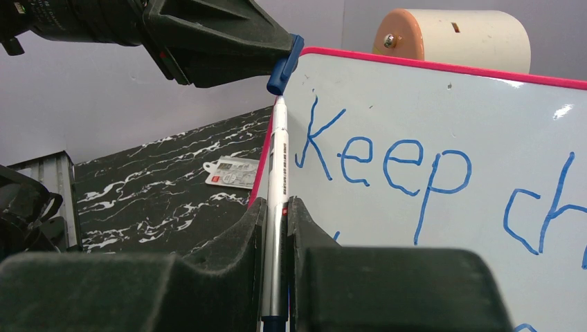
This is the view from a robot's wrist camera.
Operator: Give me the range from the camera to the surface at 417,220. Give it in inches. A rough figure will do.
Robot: roughly 9in
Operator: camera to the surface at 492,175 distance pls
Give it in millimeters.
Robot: roughly 219mm
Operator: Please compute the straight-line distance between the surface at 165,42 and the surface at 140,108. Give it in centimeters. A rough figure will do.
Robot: roughly 53cm
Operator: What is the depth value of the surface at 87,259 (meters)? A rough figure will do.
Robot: roughly 0.03m
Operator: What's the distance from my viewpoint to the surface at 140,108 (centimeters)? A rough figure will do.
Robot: roughly 64cm
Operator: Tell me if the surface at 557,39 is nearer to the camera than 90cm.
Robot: yes
